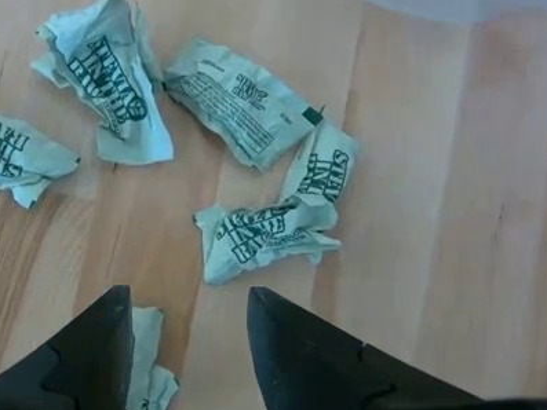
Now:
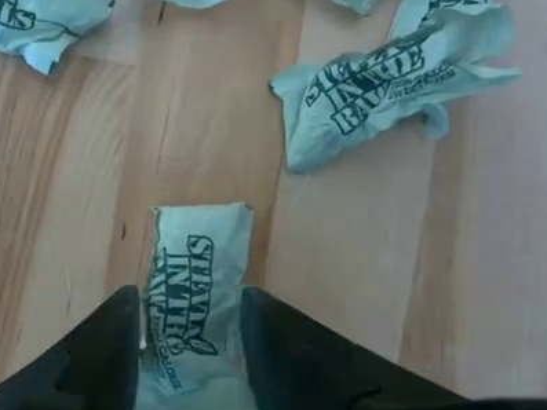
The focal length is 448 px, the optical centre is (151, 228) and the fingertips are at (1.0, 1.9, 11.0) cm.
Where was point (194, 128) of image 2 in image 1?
[136, 248]
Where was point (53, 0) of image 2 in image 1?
[35, 159]
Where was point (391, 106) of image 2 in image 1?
[268, 251]
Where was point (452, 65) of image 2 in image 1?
[303, 231]
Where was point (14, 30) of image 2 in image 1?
[6, 178]
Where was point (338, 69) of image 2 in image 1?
[236, 218]
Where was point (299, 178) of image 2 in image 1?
[213, 288]
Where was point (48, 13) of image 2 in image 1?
[32, 166]
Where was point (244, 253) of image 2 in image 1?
[155, 345]
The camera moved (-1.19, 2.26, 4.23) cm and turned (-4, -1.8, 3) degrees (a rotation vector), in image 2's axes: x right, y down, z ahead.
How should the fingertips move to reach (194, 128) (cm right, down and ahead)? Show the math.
Same point in image 1: (136, 248)
Lens distortion: small
Corrected for the turn = (136, 248) rotated by (4, 1.8, -3) degrees = (150, 217)
Shift in y = 217 - 128 = 89 px
Pixels from centre = 217 - 228 = -11 px
Depth = (focal length · move down - pixels from centre · move ahead) / shift = (448 · 2.26 - (-11) · 4.23) / 89 = (1012.48 - (-46.53)) / 89 = 1059.01 / 89 = 11.9 cm
Right of the camera = (x - centre x) · depth / focal length = (194 - 151) · 11.9 / 448 = 1.1 cm
Down from the camera = (y - centre y) · depth / focal length = (128 - 228) · 11.9 / 448 = -2.7 cm
Offset = (right, down, depth) - fingertips = (1.1, -2.7, 11.9) - (1.0, 1.9, 11.0) = (0.1, -4.6, 0.9) cm
Would the fingertips close on that exact spot? no
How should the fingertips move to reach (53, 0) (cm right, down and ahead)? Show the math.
Same point in image 1: (35, 159)
Lens distortion: small
Corrected for the turn = (35, 159) rotated by (4, 1.8, -3) degrees = (44, 133)
Shift in y = 133 - 0 = 133 px
Pixels from centre = 133 - 228 = -95 px
Depth = (focal length · move down - pixels from centre · move ahead) / shift = (448 · 2.26 - (-95) · 4.23) / 133 = (1012.48 - (-401.85)) / 133 = 1414.33 / 133 = 10.6 cm
Right of the camera = (x - centre x) · depth / focal length = (53 - 151) · 10.6 / 448 = -2.3 cm
Down from the camera = (y - centre y) · depth / focal length = (0 - 228) · 10.6 / 448 = -5.4 cm
Offset = (right, down, depth) - fingertips = (-2.3, -5.4, 10.6) - (1.0, 1.9, 11.0) = (-3.3, -7.3, -0.4) cm
Would the fingertips close on that exact spot? no
